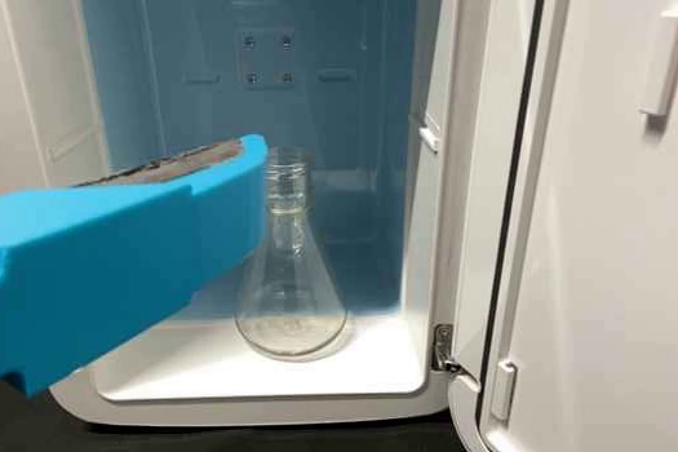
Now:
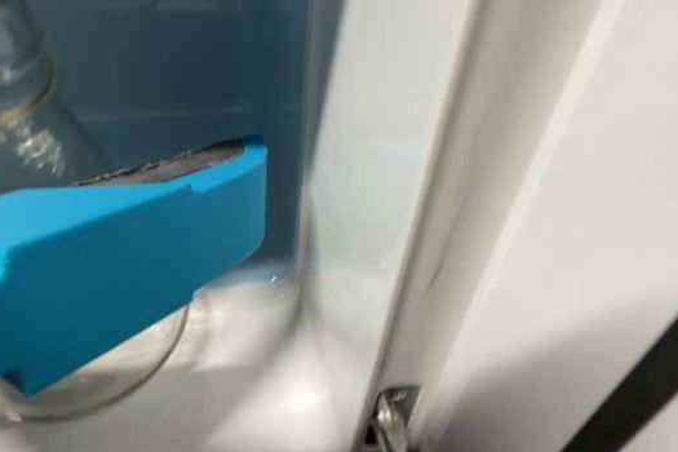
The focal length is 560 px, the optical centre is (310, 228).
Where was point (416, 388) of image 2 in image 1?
[451, 326]
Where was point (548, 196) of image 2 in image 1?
[472, 221]
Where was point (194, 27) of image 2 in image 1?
[349, 194]
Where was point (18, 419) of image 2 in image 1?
[269, 358]
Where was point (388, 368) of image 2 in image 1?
[437, 314]
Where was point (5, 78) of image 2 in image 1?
[301, 198]
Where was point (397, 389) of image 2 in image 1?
[442, 326]
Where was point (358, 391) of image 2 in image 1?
[427, 333]
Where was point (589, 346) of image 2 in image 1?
[488, 266]
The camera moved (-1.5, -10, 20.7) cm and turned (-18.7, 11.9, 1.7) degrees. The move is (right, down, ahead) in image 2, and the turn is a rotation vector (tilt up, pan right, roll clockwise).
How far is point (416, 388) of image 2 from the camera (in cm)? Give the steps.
Match in image 1: (451, 326)
Lens distortion: small
Corrected for the turn = (451, 326) rotated by (18.7, -11.9, -1.7) degrees = (331, 138)
Shift in y = 138 - 388 = -250 px
Pixels from centre = 138 - 228 = -90 px
Depth = (focal length * move down - pixels from centre * move ahead) / shift = (560 * (-10) - (-90) * 20.7) / (-250) = (-5600 - (-1863)) / (-250) = -3737 / (-250) = 14.9 cm
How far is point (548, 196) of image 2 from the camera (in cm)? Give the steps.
Match in image 1: (472, 221)
Lens distortion: small
Corrected for the turn = (472, 221) rotated by (18.7, -11.9, -1.7) degrees = (353, 31)
Shift in x = 353 - 548 = -195 px
Pixels from centre = 353 - 310 = 43 px
Depth = (focal length * move right - pixels from centre * move ahead) / shift = (560 * (-1.5) - 43 * 20.7) / (-195) = (-840 - 890.1) / (-195) = -1730.1 / (-195) = 8.9 cm
